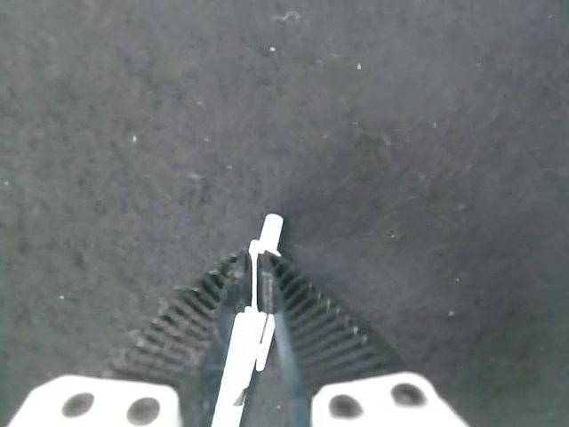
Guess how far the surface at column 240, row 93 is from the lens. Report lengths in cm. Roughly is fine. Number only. 12
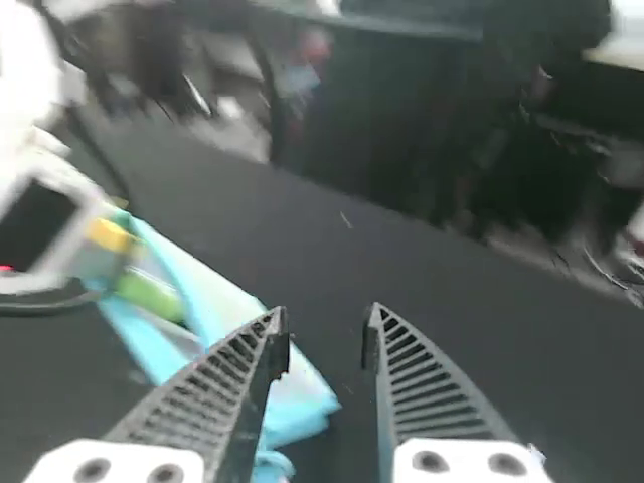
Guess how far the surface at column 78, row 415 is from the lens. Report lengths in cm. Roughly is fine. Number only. 35
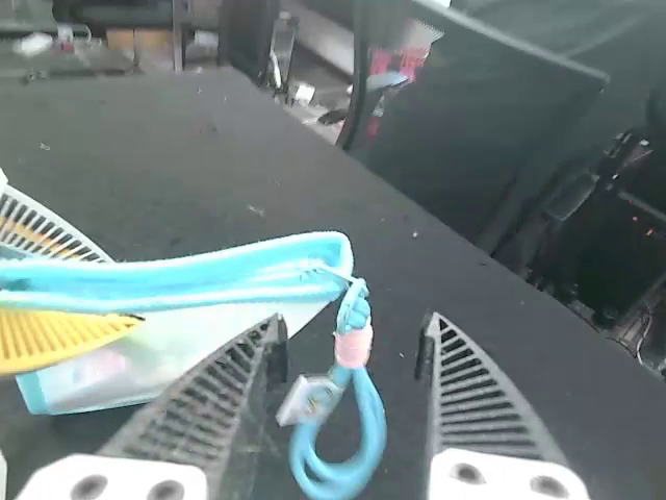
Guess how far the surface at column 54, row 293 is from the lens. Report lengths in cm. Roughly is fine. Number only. 18
